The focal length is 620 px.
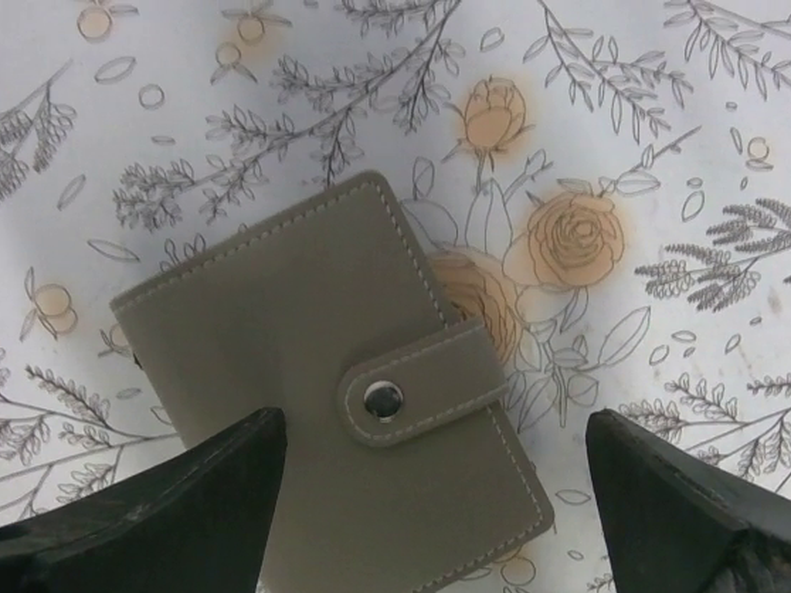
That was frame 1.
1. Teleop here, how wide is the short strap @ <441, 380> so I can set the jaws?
Around 2.2 centimetres.
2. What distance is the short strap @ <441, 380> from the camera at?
Around 15.0 centimetres.
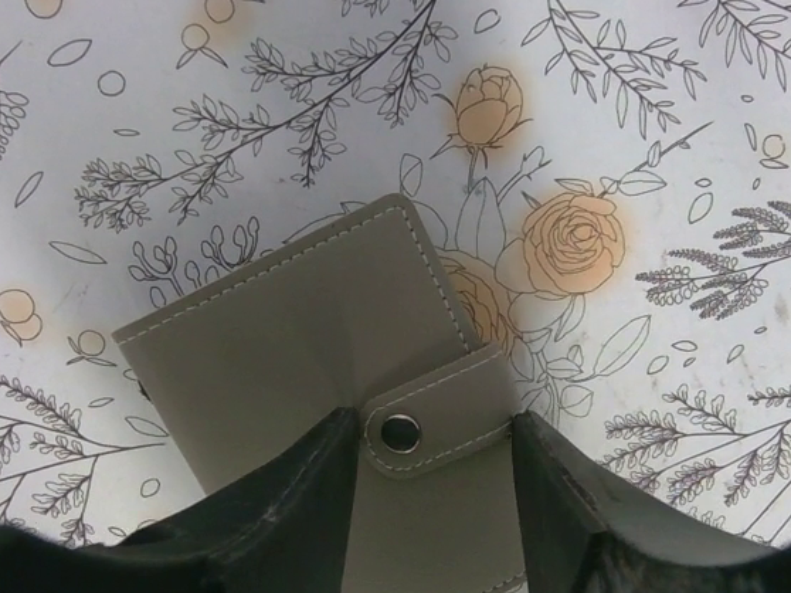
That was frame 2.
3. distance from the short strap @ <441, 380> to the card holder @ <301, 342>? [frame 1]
Around 3.5 centimetres.
